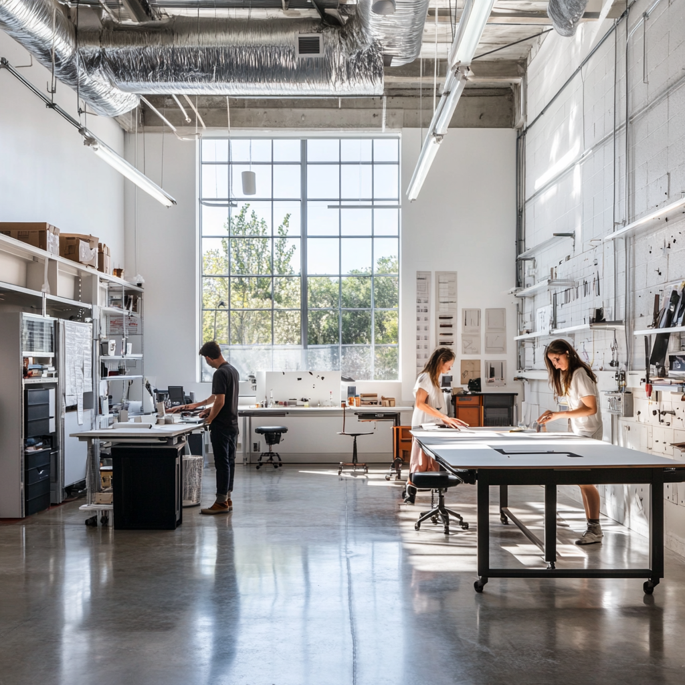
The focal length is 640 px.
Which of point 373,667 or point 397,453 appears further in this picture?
point 397,453

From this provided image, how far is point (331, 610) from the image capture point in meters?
3.47

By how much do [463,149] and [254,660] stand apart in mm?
8300

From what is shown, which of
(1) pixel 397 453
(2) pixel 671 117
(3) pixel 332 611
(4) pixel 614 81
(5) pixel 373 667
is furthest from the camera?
(1) pixel 397 453

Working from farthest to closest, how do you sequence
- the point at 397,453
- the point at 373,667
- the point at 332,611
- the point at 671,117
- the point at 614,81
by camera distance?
1. the point at 397,453
2. the point at 614,81
3. the point at 671,117
4. the point at 332,611
5. the point at 373,667

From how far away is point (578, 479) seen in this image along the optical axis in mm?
3602

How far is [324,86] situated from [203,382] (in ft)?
16.3

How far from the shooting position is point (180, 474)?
5.41m

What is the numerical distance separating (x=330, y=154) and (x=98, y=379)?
16.3 feet

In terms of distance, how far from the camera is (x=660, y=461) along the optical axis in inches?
144

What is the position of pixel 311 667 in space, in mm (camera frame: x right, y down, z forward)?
(-136, 1428, 2805)

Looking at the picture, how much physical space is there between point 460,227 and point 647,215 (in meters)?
5.05

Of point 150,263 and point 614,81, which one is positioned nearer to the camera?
point 614,81

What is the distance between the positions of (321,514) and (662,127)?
14.1 feet

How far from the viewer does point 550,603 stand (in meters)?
3.62

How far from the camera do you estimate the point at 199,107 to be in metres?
9.74

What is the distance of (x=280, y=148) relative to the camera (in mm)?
9930

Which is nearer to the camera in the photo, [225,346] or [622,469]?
[622,469]

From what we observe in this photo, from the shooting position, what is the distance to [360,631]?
318 cm

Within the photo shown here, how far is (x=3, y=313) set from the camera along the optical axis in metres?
5.73

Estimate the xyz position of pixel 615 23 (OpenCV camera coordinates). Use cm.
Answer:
(247, -288, 577)

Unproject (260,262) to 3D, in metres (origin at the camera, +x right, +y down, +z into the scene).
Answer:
(-1.27, -1.23, 9.88)

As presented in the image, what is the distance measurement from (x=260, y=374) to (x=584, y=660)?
681cm
